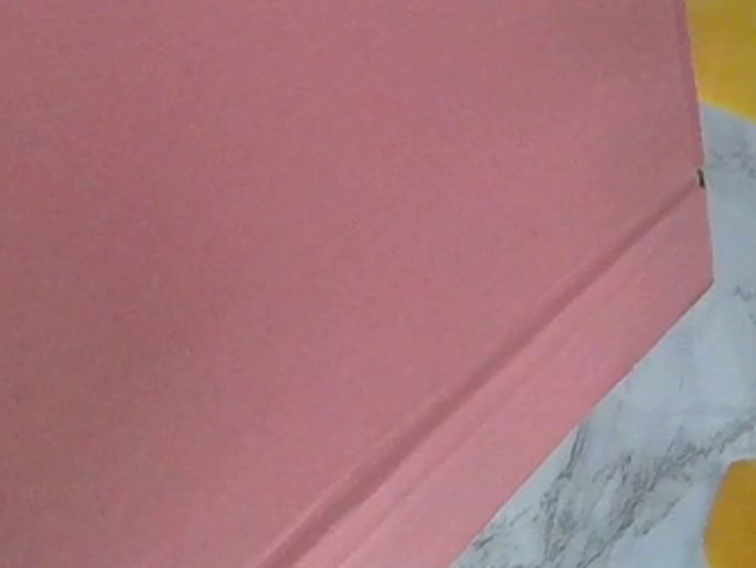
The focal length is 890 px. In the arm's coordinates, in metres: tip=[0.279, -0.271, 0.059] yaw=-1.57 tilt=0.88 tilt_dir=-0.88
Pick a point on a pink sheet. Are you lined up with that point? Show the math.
Pink sheet: pixel (191, 139)
Spot straight below the gripper: (174, 471)
Offset right in the picture ≈ 0.001 m
Offset up in the picture ≈ 0.040 m
Picture right, in the arm's axes = (cos(yaw), sin(yaw)) = (cos(-1.57), sin(-1.57)) = (0.001, -1.000)
Picture up, in the arm's axes = (-sin(yaw), cos(yaw)) = (1.000, 0.001)
Move = offset right · picture right + offset up · picture up = 0.001 · (0.001, -1.000) + 0.040 · (1.000, 0.001) = (0.040, -0.001) m
New position = tip + move = (0.279, -0.271) + (0.040, -0.001) = (0.319, -0.272) m
Distance to move = √(0.040² + (-0.001)²) = 0.040 m
Lined up (within 0.02 m)? 0.040 ≥ 0.02, so no
